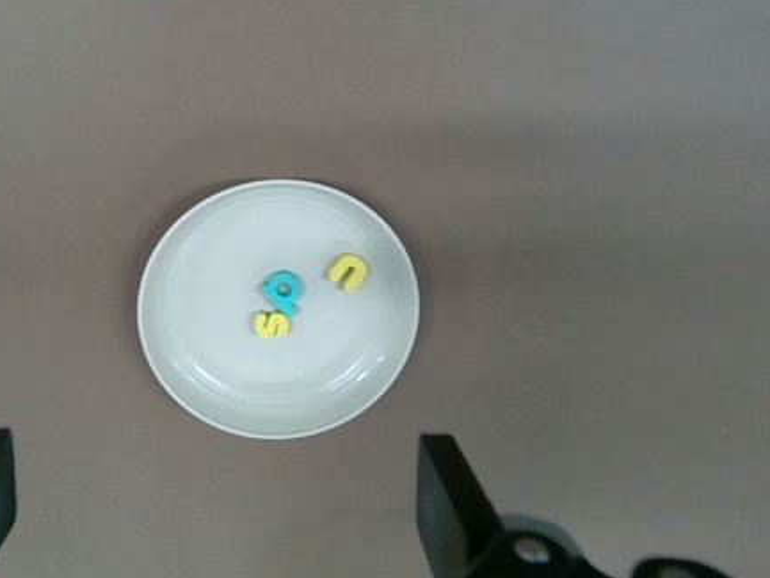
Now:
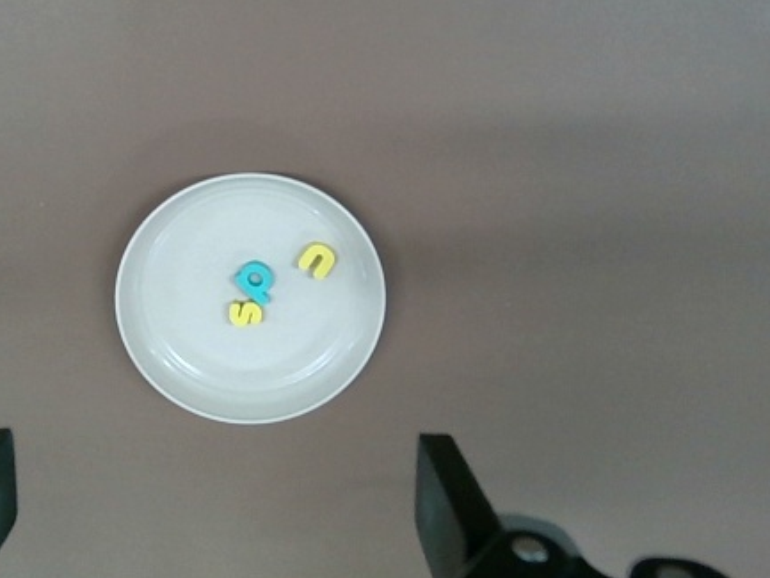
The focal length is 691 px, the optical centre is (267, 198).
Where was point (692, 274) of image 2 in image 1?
[727, 298]
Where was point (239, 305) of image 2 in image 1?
[265, 315]
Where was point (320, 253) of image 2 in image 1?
[353, 264]
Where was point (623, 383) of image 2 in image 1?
[651, 406]
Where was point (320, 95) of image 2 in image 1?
[362, 100]
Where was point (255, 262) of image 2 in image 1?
[284, 271]
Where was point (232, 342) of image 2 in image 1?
[256, 353]
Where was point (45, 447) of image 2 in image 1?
[54, 456]
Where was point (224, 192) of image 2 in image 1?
[257, 198]
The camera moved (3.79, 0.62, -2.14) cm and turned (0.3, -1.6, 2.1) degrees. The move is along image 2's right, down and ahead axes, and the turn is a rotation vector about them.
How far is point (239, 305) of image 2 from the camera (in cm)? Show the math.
In image 1: (265, 315)
Lens distortion: small
Without the rotation = (265, 315) rotated by (-0.3, 1.6, -2.1) degrees = (289, 318)
Parallax in x = 289 − 239 = 50 px
Pixels from centre = 289 − 267 = 22 px
Depth = (focal length × move right − pixels from centre × move ahead) ÷ parallax = (691 × 3.79 − 22 × (-2.14)) ÷ 50 = (2618.89 − (-47.08)) ÷ 50 = 2665.97 ÷ 50 = 53.3 cm
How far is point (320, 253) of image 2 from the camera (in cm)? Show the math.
In image 1: (353, 264)
Lens distortion: small
Without the rotation = (353, 264) rotated by (-0.3, 1.6, -2.1) degrees = (375, 264)
Parallax in x = 375 − 320 = 55 px
Pixels from centre = 375 − 267 = 108 px
Depth = (focal length × move right − pixels from centre × move ahead) ÷ parallax = (691 × 3.79 − 108 × (-2.14)) ÷ 55 = (2618.89 − (-231.12)) ÷ 55 = 2850.01 ÷ 55 = 51.8 cm
